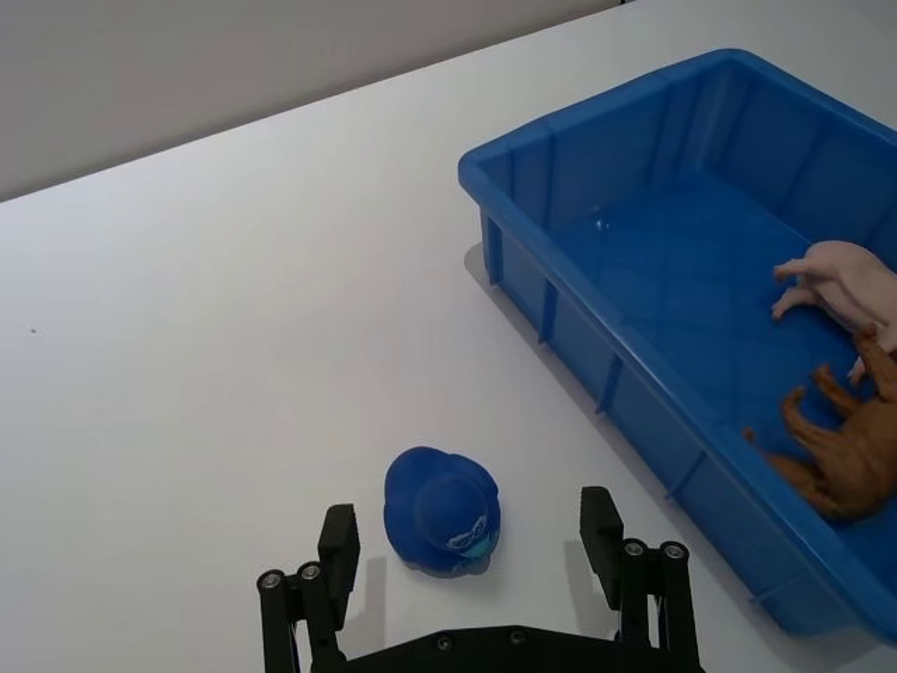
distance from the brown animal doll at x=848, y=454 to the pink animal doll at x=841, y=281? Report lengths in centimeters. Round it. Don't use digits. Nine centimetres.
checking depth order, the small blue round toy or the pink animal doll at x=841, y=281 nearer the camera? The small blue round toy.
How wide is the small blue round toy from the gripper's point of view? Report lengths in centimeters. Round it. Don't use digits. Four centimetres.
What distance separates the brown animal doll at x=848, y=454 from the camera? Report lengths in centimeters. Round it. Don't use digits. Twenty centimetres.
